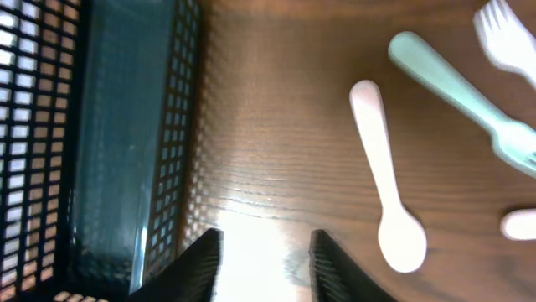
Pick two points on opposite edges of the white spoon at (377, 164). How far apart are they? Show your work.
Real span ≈ 15.9 cm
Edge pixels: (353, 87), (412, 271)
Span in pixels = √((412 - 353)² + (271 - 87)²) = 193 px
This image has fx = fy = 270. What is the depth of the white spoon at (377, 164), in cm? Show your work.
Depth = focal length × real span / span in pixels = 270 × 15.9 / 193 = 22.2 cm
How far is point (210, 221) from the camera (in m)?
0.239
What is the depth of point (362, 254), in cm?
22.7
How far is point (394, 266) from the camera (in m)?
0.224
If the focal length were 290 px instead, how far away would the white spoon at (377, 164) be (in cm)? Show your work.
Depth = focal length × real span / span in pixels = 290 × 15.9 / 193 = 23.9 cm
